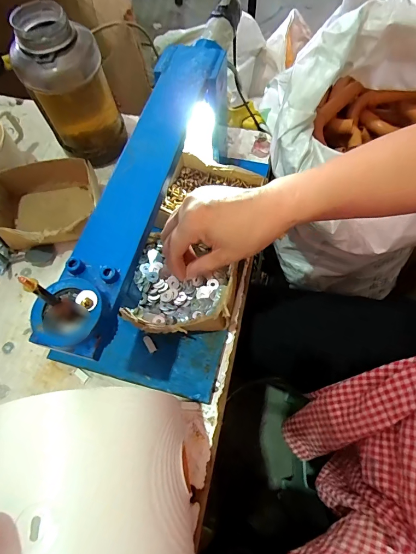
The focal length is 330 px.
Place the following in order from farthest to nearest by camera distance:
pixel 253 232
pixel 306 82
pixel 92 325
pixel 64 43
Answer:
pixel 306 82, pixel 64 43, pixel 253 232, pixel 92 325

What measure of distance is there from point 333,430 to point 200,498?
221mm

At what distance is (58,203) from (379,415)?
0.513 meters

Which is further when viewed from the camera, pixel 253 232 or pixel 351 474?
pixel 351 474

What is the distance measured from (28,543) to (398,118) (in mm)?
812

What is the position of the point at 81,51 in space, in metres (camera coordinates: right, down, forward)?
(-0.159, -0.284, 0.410)

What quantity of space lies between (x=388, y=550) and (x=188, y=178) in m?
0.494

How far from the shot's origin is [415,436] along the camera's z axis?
14.73 inches

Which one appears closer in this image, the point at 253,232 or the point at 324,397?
the point at 253,232

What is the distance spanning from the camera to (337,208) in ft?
1.057

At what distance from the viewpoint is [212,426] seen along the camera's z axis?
0.366m

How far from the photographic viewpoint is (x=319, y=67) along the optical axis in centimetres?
46.1

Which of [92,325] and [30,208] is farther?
[30,208]

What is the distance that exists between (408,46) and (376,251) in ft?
1.051

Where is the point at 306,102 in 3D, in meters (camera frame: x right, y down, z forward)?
(0.140, -0.247, 0.458)

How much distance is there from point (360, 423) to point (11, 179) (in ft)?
1.888

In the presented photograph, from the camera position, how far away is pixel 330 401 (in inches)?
18.36

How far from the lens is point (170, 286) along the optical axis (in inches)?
15.83

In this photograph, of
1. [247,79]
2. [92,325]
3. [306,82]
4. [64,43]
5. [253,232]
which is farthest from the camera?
[247,79]

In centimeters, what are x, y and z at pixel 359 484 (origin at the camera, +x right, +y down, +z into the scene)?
(20.2, 27.5, 43.7)

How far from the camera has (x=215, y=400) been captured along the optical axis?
1.232 feet

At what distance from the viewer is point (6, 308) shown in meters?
0.440

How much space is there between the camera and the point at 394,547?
1.140 feet
